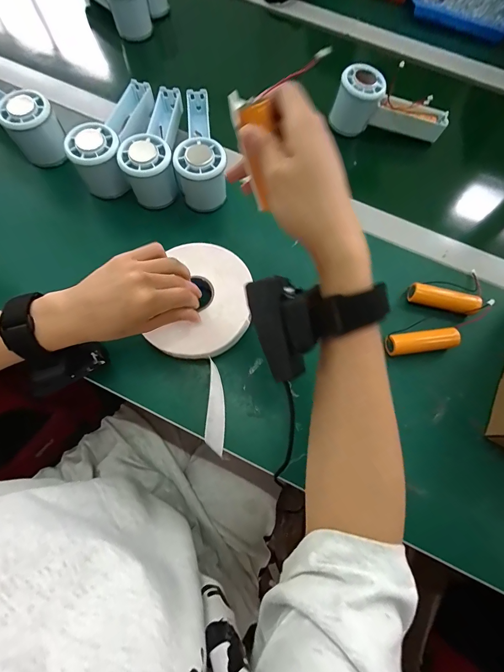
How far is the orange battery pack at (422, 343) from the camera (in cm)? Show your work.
Endpoints: (384, 346), (460, 336)
True size: about 8.2 cm
Size in the image = sqrt((460 - 384)^2 + (346 - 336)^2) = 77 px
Focal length: about 320 px
Depth = focal length * true size / size in the image = 320 * 8.2 / 77 = 34.1 cm
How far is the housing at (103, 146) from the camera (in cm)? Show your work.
Endpoints: (132, 79), (98, 198)
True size: about 15.0 cm
Size in the image = sqrt((132 - 98)^2 + (198 - 79)^2) = 124 px
Depth = focal length * true size / size in the image = 320 * 15.0 / 124 = 38.7 cm
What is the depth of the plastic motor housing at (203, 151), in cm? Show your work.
Endpoints: (200, 88), (200, 212)
True size: about 15.1 cm
Size in the image = 212 - 88 = 124 px
Depth = focal length * true size / size in the image = 320 * 15.1 / 124 = 39.0 cm
